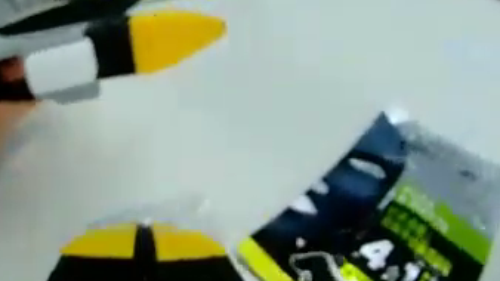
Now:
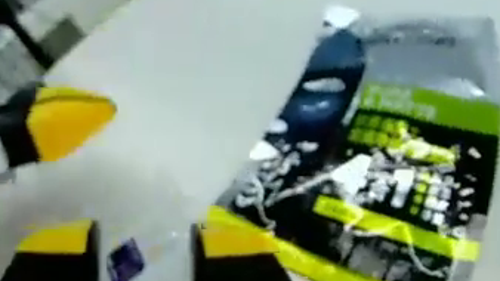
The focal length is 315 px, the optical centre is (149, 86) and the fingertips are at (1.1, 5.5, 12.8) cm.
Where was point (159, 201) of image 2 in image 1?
[187, 211]
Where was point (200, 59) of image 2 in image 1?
[252, 90]
